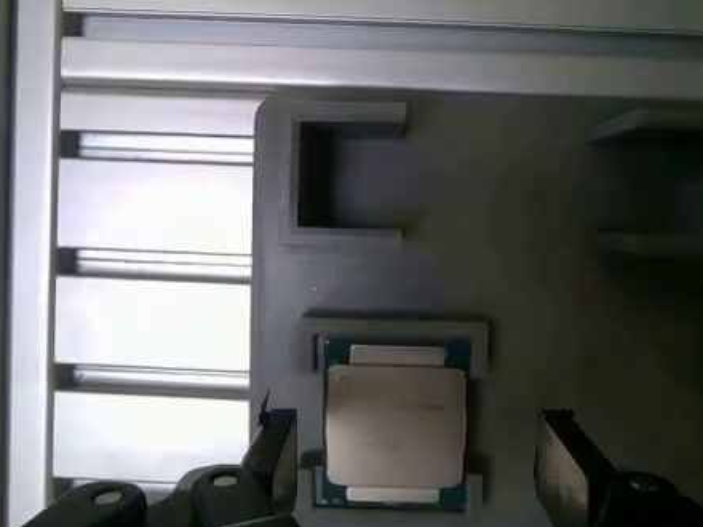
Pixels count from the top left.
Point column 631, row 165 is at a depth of 199 mm.
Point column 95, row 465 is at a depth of 222 mm.
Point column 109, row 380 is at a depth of 221 mm.
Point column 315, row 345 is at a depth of 198 mm.
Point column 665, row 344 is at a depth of 203 mm.
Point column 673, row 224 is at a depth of 197 mm.
